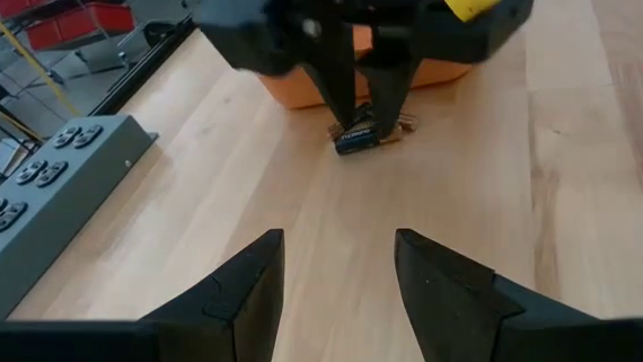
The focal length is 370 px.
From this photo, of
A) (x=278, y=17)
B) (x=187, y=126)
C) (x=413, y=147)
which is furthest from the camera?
(x=187, y=126)

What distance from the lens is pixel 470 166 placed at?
0.228 metres

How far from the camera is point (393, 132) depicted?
26.5 centimetres

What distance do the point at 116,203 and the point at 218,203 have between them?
124 mm

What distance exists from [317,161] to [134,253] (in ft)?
0.528

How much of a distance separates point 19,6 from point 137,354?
4.433 meters

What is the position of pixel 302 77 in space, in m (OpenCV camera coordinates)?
(-0.016, -0.085, 0.299)

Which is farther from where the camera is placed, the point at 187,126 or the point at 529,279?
the point at 187,126

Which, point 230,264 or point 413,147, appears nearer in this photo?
point 230,264

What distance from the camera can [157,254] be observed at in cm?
27.2

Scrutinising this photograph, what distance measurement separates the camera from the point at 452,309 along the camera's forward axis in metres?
0.074

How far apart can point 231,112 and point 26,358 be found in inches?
14.25

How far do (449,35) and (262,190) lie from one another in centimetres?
17.7

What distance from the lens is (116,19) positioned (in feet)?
10.785

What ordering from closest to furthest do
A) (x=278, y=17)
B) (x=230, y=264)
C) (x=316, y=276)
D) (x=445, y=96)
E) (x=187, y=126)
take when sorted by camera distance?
(x=230, y=264), (x=278, y=17), (x=316, y=276), (x=445, y=96), (x=187, y=126)

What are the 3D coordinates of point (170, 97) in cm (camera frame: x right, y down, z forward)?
(-19.2, -10.6, 45.9)

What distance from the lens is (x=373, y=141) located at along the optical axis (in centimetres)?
26.3

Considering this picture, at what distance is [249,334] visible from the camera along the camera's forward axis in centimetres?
6.7

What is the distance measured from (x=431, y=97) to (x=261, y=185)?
0.486 ft

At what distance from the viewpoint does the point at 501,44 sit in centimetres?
15.0

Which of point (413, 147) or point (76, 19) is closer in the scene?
point (413, 147)

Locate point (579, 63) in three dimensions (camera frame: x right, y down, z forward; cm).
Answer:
(17.7, -8.1, 25.5)

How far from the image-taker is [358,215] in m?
0.232
